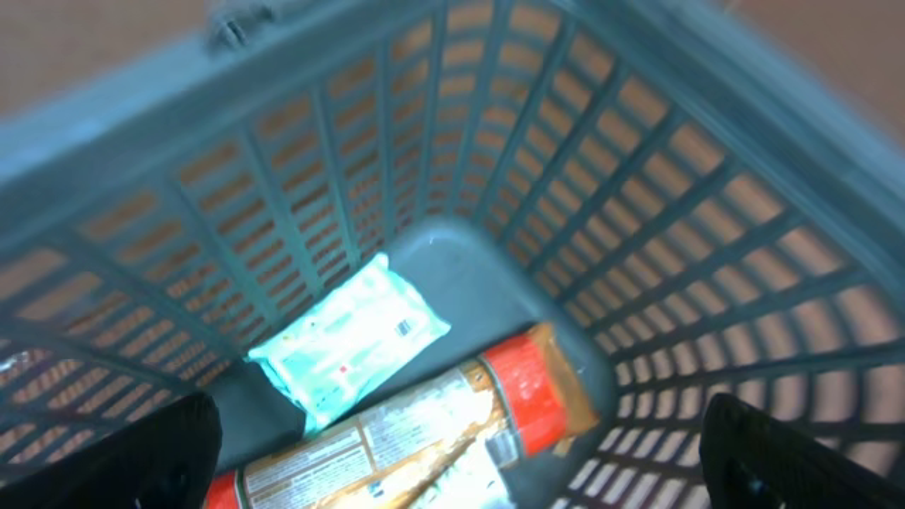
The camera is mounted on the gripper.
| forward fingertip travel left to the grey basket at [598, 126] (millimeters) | 186 |
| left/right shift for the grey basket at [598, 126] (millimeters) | right 79 |
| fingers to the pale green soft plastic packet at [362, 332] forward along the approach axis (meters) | 0.22 |
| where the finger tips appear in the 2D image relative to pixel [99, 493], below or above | above |
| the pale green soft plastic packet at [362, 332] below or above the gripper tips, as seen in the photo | above |
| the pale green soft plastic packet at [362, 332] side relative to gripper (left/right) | left |
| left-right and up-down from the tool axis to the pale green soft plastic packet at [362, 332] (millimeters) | left 69, down 134 |
